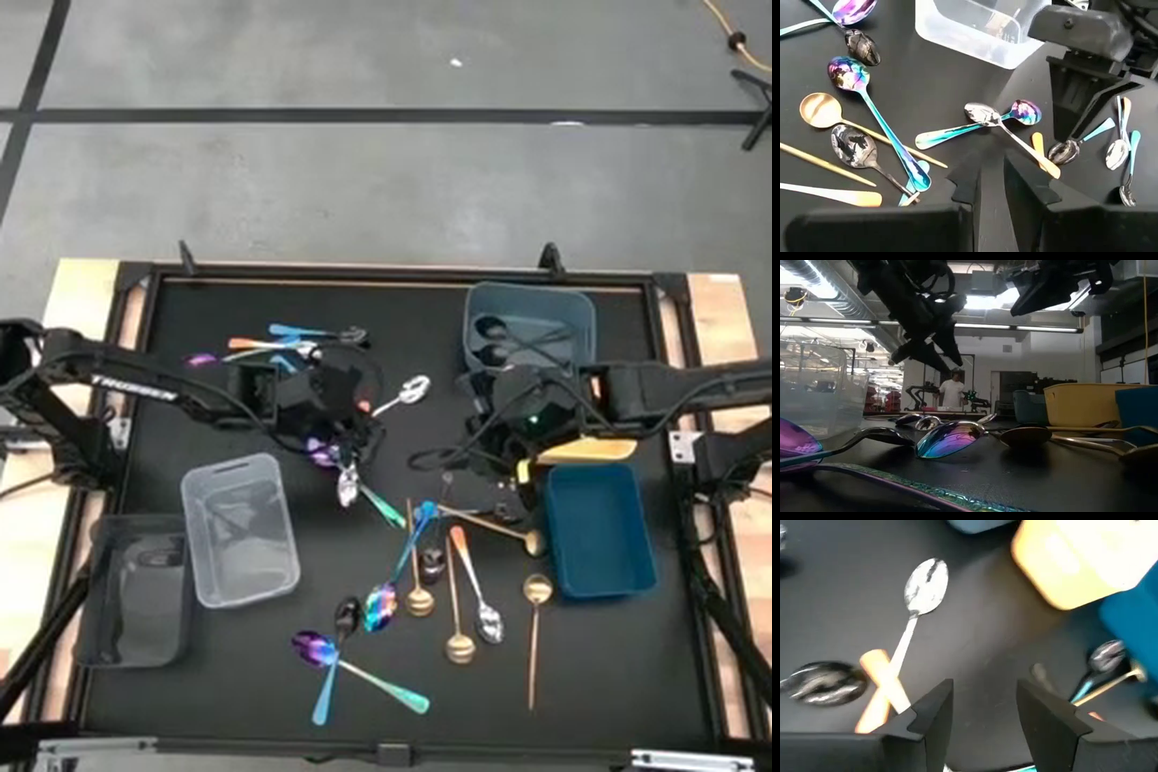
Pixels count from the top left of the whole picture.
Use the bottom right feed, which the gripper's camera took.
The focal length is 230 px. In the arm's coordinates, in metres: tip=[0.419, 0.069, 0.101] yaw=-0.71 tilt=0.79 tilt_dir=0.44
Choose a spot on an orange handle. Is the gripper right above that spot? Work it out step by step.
Orange handle: pixel (878, 707)
Going straight down, the gripper lands at: (930, 708)
Offset right in the image: about -0.043 m
Offset up in the image: about 0.000 m
Image right, in the arm's axes = (cos(yaw), sin(yaw)) = (cos(-0.71), sin(-0.71)) = (0.758, -0.652)
Image up, in the arm's axes = (-sin(yaw), cos(yaw)) = (0.652, 0.758)
Move = offset right * image right + offset up * image up = -0.043 * (0.758, -0.652) + 0.000 * (0.652, 0.758) = (-0.033, 0.028) m
New position = tip + move = (0.419, 0.069) + (-0.033, 0.028) = (0.386, 0.097) m
Length of the move = sqrt((-0.033)^2 + 0.028^2) = 0.043 m
Lined up (within 0.02 m)? 0.043 >= 0.02, so no
